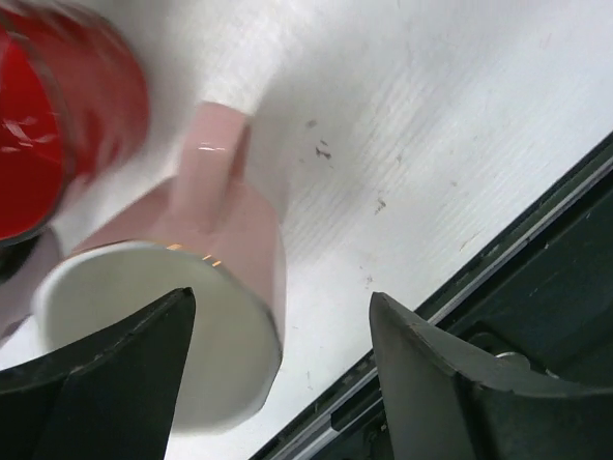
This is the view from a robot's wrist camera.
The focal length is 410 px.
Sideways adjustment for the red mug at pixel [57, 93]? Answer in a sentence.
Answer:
Seen from the wrist camera, the red mug at pixel [57, 93] is offset from the fingertips by 0.068 m to the left.
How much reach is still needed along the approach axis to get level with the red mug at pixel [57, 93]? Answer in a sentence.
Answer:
Depth-wise, along the approach, the red mug at pixel [57, 93] lies in front of the fingers by 0.034 m.
